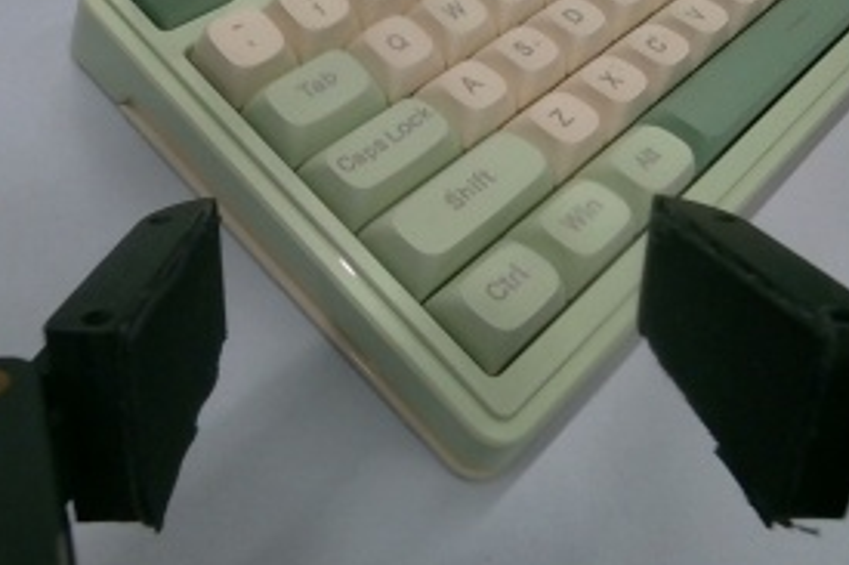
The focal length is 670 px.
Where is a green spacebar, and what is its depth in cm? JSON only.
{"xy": [717, 103], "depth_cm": 15.5}
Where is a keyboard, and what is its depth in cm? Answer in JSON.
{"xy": [507, 32], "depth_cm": 16.2}
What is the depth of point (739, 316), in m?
0.077
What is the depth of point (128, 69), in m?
0.155
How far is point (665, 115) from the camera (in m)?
0.152
